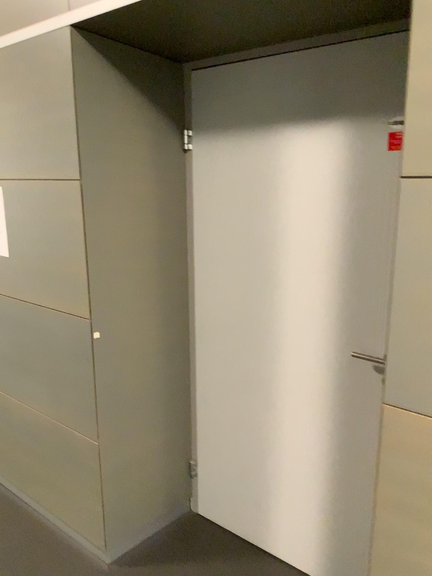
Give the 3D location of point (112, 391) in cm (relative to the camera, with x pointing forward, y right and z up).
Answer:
(192, -41, -44)

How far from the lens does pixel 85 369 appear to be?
1.88 m

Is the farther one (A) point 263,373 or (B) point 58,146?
(A) point 263,373

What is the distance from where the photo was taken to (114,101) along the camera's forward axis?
171 centimetres

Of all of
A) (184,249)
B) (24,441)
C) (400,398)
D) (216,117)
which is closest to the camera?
(400,398)

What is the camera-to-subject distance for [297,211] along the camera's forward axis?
1708 millimetres

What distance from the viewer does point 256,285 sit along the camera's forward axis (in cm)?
188

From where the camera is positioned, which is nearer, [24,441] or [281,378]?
[281,378]

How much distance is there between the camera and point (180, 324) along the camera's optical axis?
2105 mm

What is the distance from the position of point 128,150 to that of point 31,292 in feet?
2.42

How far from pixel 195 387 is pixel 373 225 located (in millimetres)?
1111

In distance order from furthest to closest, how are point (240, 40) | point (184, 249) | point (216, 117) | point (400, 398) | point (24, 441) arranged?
point (24, 441), point (184, 249), point (216, 117), point (240, 40), point (400, 398)

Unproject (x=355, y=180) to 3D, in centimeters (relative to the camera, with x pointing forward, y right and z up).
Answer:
(155, 45, 33)

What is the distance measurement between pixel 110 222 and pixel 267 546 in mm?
1527

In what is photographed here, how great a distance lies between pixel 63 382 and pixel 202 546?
37.8 inches

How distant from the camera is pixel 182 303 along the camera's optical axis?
6.88ft

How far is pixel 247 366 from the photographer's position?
6.48 ft

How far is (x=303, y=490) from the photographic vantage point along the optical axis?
6.24 ft

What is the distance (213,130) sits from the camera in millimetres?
1880

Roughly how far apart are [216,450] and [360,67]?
1651 millimetres

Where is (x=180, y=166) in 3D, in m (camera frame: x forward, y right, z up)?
(1.97, -0.14, 0.47)

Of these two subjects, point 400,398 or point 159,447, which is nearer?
point 400,398

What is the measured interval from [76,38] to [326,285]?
1187 mm
